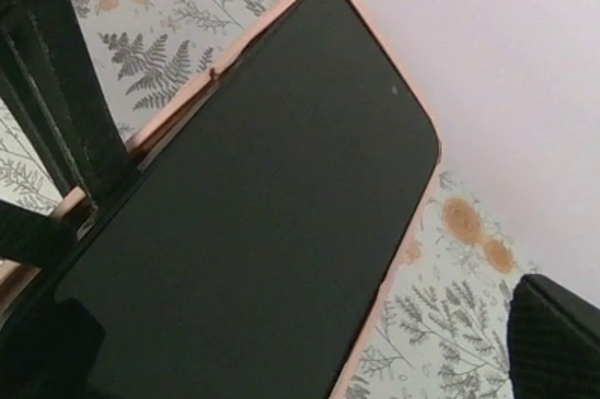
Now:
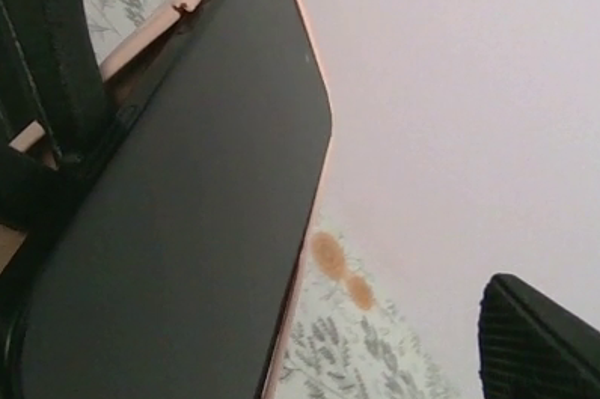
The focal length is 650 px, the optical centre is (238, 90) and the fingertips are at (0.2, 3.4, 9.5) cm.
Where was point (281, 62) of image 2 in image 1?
[355, 98]
